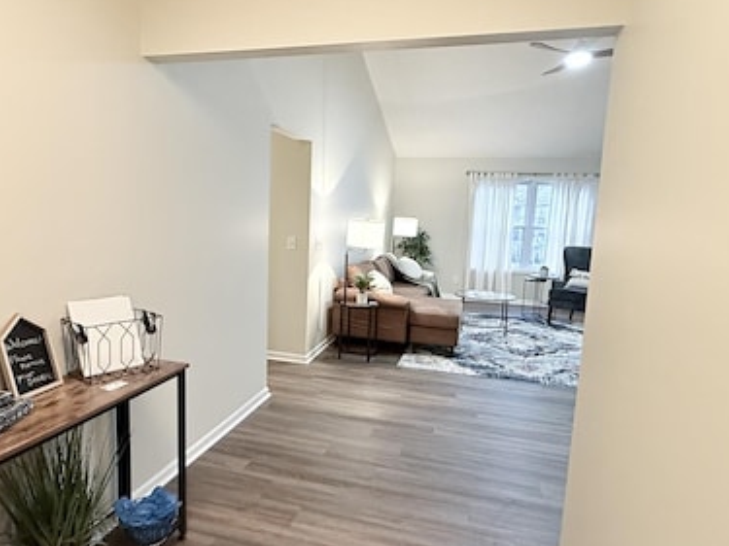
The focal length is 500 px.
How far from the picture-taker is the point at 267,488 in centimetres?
254

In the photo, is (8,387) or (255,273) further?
(255,273)

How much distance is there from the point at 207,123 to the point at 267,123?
30.2 inches

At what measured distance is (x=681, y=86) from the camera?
1.23 meters

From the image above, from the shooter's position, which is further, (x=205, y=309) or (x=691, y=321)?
(x=205, y=309)

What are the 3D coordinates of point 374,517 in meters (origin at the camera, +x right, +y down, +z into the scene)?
(0.03, 1.18, 2.38)

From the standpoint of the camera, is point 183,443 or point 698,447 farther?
point 183,443

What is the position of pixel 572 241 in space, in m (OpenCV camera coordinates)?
(3.12, -0.46, 7.90)

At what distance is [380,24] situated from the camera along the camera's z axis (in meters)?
1.93

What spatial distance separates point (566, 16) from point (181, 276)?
202 centimetres

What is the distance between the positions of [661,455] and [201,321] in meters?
2.25

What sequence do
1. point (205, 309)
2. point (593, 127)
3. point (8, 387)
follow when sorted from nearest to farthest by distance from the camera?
point (8, 387) → point (205, 309) → point (593, 127)

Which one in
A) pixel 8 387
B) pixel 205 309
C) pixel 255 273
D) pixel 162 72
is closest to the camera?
pixel 8 387

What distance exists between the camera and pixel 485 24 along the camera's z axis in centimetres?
184

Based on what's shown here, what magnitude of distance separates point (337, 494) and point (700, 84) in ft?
7.46

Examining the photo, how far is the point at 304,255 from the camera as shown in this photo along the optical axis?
449 cm

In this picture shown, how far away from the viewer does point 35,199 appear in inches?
65.3

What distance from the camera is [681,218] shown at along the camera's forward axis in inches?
46.2

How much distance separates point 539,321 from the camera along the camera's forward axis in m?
7.13

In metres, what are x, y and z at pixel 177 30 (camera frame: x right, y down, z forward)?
(-0.83, -1.06, 2.11)

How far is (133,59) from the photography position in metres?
2.10

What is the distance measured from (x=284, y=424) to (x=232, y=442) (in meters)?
0.42

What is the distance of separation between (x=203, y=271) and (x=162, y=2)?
4.32 feet
